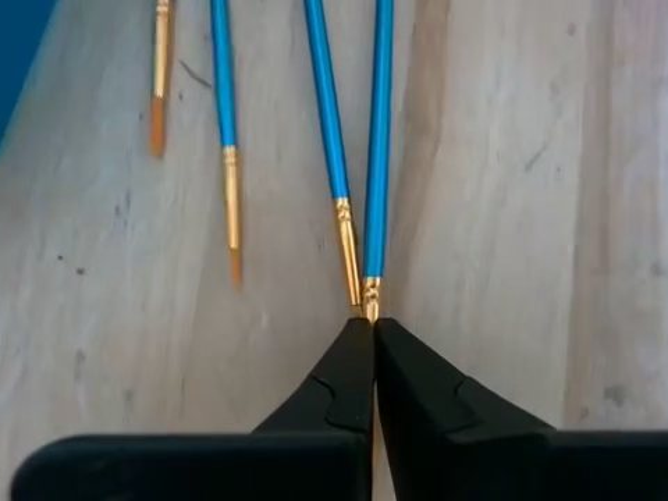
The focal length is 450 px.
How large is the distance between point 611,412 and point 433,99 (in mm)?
91

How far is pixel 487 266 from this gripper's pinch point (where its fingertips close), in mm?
35

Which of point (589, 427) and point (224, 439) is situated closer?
point (224, 439)

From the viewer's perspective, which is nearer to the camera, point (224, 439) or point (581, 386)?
point (224, 439)

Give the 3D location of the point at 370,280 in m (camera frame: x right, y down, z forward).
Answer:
(0.009, 0.007, 0.111)

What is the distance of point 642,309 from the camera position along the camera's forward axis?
0.115 metres

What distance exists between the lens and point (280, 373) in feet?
0.364

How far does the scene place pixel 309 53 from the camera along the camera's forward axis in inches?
4.76

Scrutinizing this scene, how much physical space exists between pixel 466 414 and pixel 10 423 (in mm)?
110

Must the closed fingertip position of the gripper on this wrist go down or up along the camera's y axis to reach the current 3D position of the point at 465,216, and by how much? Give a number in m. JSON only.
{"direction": "up", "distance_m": 0.029}

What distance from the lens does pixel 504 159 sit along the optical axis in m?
0.119

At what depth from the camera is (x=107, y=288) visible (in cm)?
11.2

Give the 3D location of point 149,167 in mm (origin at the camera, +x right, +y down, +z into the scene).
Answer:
(-48, -21, 116)

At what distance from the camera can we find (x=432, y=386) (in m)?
0.071

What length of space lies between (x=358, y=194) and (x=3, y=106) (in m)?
0.094

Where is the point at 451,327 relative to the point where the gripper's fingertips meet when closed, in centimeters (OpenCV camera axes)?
(2.1, -0.1, 0.4)

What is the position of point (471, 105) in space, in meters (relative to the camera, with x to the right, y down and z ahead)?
(0.036, -0.039, 0.120)

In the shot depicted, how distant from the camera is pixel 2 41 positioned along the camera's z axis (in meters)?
0.107

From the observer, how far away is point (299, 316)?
0.370ft

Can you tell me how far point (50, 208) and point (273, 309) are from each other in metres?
0.064

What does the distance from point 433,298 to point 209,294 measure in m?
0.056

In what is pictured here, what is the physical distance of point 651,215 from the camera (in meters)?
0.118

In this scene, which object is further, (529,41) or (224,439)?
(529,41)

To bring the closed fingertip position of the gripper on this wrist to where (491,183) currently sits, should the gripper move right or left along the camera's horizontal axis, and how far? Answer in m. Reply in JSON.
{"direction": "right", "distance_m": 0.033}
